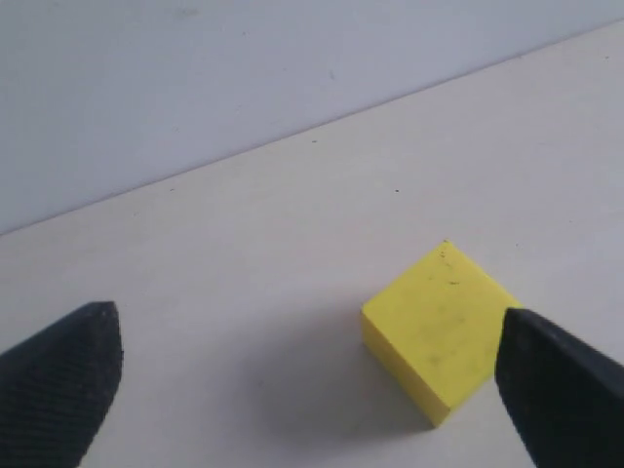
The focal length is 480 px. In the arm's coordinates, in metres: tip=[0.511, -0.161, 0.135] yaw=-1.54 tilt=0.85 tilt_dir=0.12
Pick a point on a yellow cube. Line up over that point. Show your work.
Yellow cube: at (432, 327)
Going straight down, the gripper lands at: (345, 410)
Gap right in the image: about 0.044 m
Gap up in the image: about 0.029 m
Image right, in the arm's axes = (cos(yaw), sin(yaw)) = (cos(-1.54), sin(-1.54)) = (0.031, -1.000)
Image up, in the arm's axes = (-sin(yaw), cos(yaw)) = (1.000, 0.031)
Move = gap right * image right + gap up * image up = 0.044 * (0.031, -1.000) + 0.029 * (1.000, 0.031) = (0.030, -0.043) m
Target = tip + move = (0.511, -0.161) + (0.030, -0.043) = (0.541, -0.204) m
Distance to move = sqrt(0.030^2 + (-0.043)^2) = 0.052 m
Already lined up (within 0.02 m)? 0.052 >= 0.02, so no
